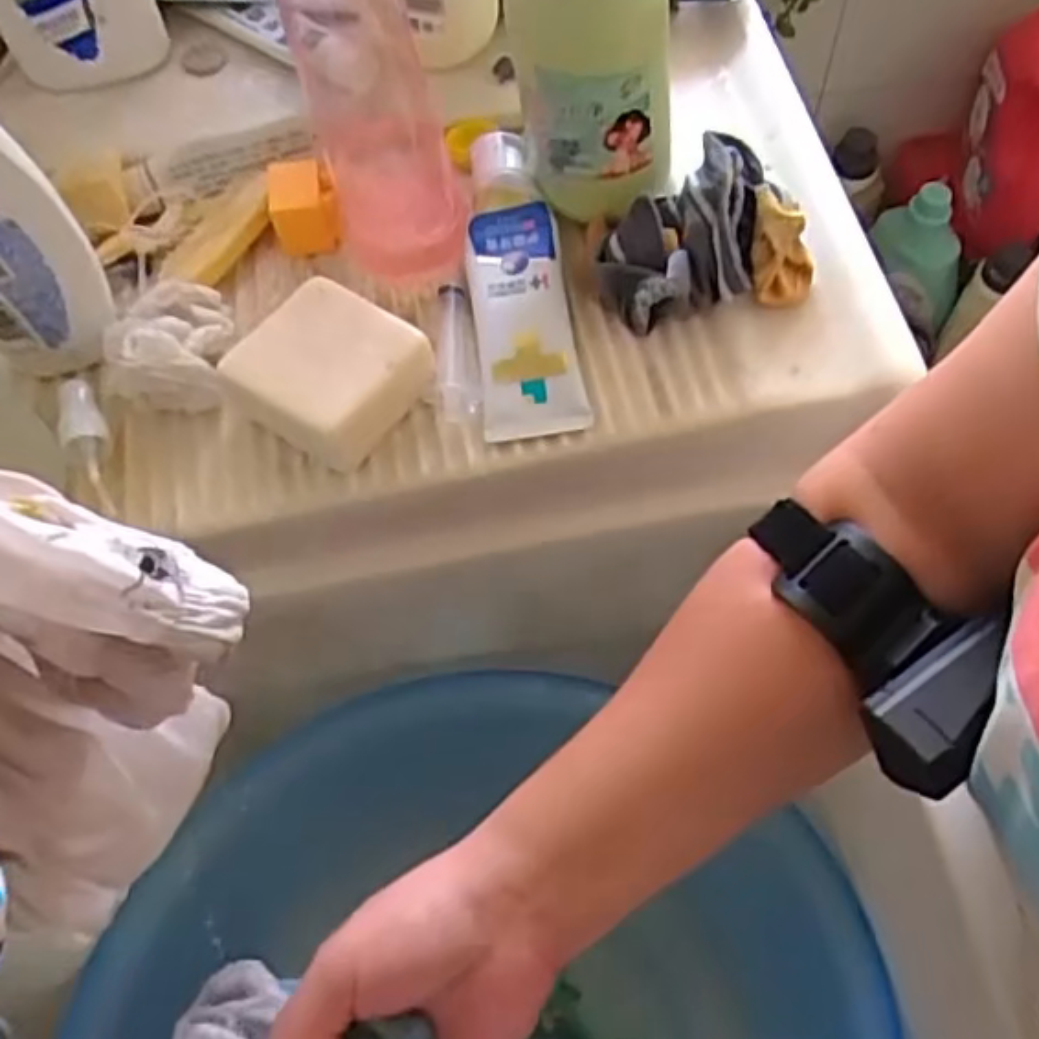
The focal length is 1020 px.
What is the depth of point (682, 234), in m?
0.456
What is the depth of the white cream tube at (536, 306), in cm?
48.2
